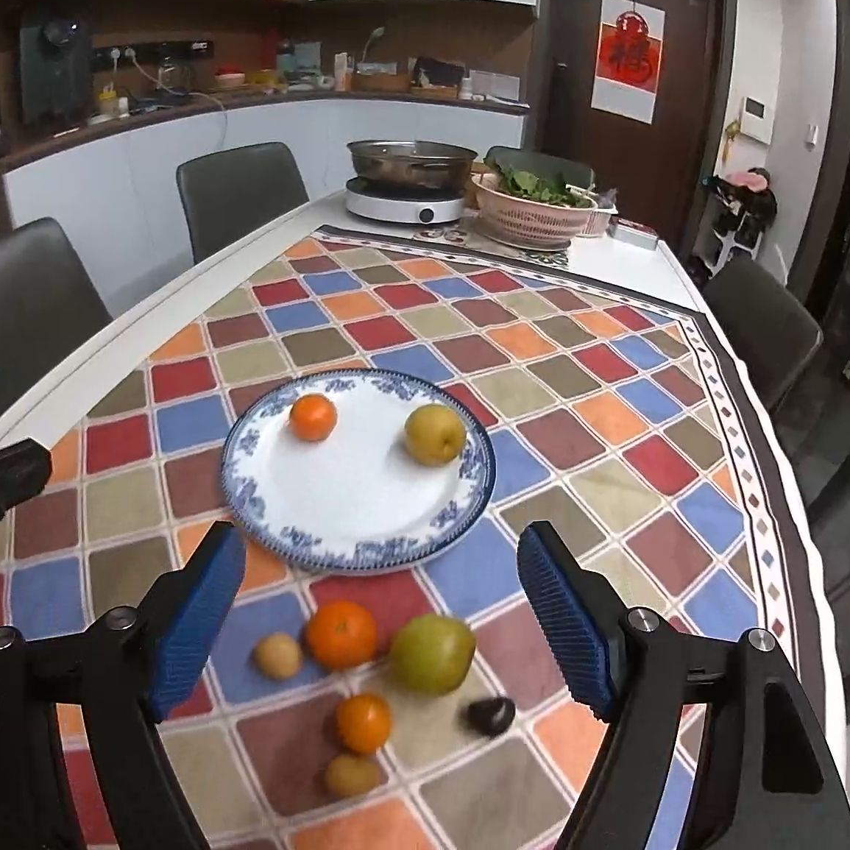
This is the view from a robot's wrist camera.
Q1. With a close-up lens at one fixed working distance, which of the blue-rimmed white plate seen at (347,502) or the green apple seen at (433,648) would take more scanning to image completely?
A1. the blue-rimmed white plate

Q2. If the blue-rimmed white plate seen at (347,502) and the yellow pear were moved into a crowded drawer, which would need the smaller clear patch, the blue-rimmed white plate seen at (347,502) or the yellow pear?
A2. the yellow pear

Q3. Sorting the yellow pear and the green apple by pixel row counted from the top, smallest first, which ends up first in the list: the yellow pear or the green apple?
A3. the yellow pear

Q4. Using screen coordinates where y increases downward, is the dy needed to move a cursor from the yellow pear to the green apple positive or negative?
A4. positive

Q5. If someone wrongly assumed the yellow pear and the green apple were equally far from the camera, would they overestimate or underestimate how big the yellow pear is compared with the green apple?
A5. underestimate

